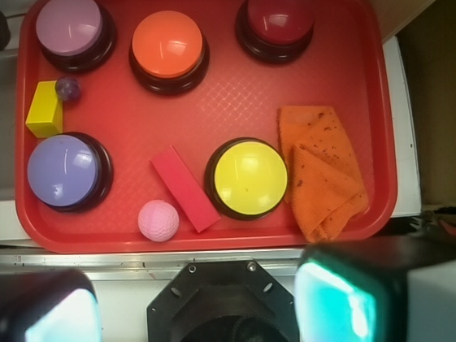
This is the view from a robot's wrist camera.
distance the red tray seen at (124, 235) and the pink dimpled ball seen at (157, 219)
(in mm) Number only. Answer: 51
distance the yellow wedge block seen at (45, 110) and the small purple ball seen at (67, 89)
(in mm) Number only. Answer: 32
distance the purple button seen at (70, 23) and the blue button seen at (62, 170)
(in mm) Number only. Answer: 157
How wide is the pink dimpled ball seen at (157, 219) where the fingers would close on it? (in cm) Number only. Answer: 4
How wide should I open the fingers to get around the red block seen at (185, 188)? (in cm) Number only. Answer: 3
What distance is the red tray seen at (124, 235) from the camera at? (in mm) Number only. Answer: 284
